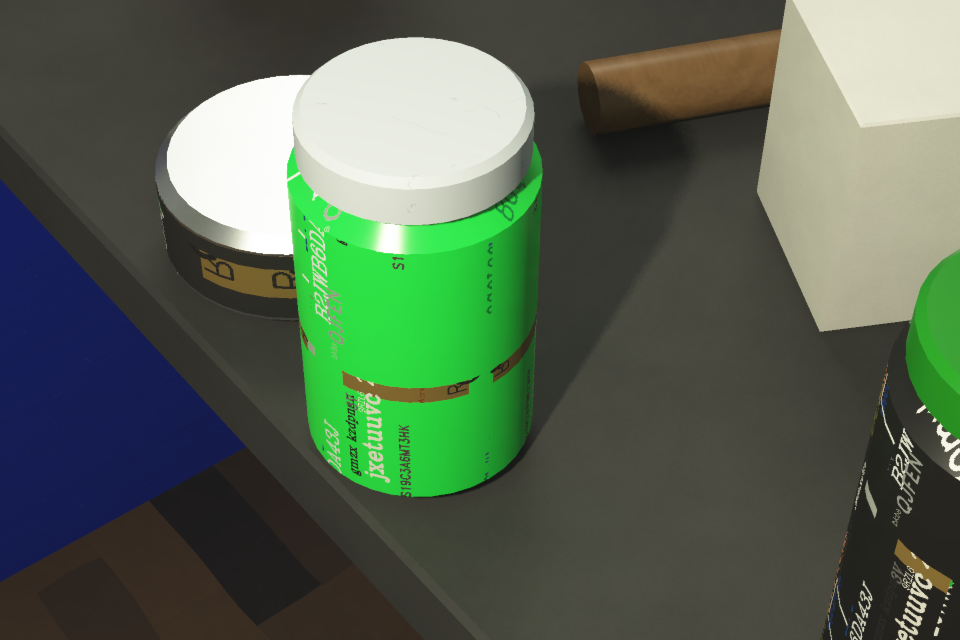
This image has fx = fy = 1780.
Find the real distance, not the image one, between pixel (745, 195) and pixel (447, 128). Answer in centimetres. Round it.
Just about 19cm.
For this image, is the camera closer to pixel (83, 197) or not, when compared with the jar located at (416, 262)? True or false?
false
Could you check which is nearer to the camera, pixel (447, 128) or pixel (260, 271)?
Pixel (447, 128), by the look of it.
How far is pixel (348, 402) away from the jar located at (416, 262), in centimetres? Round it.
They're about 6cm apart.
So how far away from us is pixel (348, 402) in this picture, in centimetres? Round it.
47cm from the camera.
Is the gap between the camera and pixel (745, 195) smaller than 89cm? True or false?
true
Please determine whether pixel (670, 356) is closer to the camera than pixel (874, 498). True or false?
false
